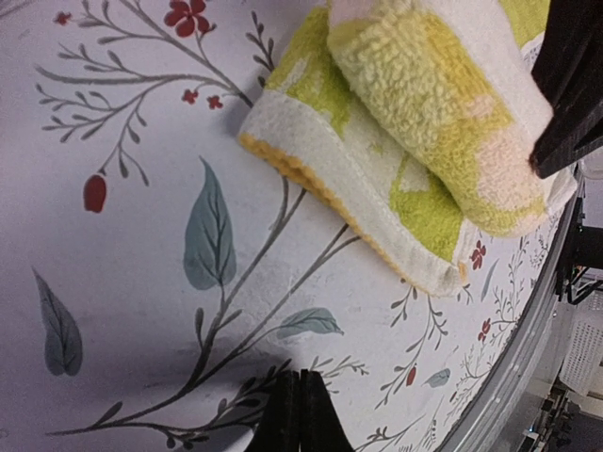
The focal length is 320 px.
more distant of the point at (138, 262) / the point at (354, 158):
the point at (354, 158)
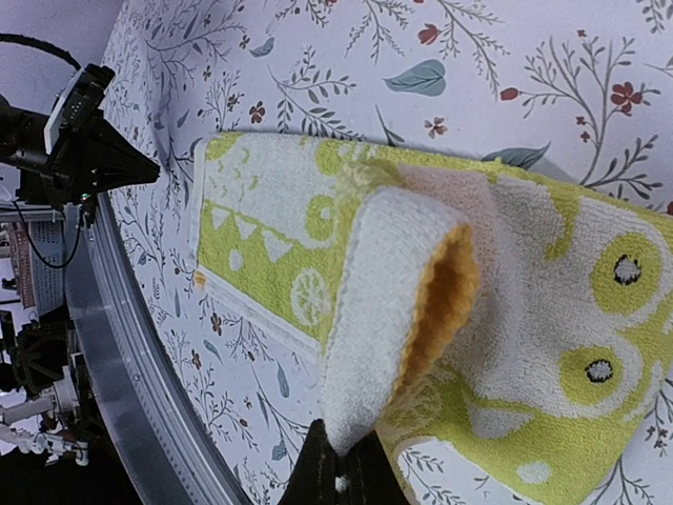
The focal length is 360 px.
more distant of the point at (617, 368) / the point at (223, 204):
the point at (223, 204)
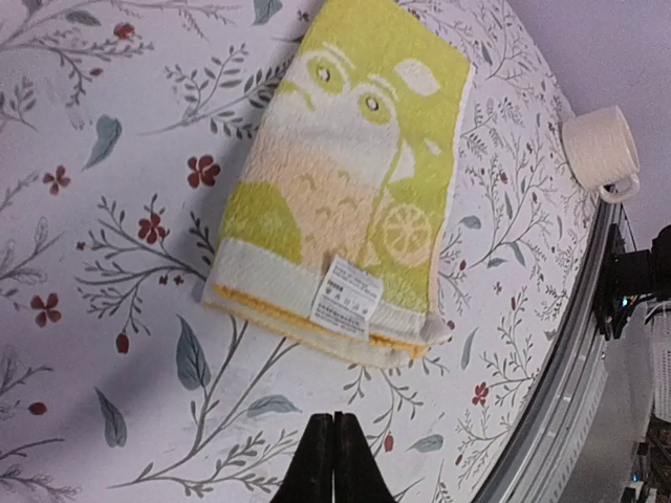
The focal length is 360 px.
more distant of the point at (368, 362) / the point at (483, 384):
the point at (483, 384)
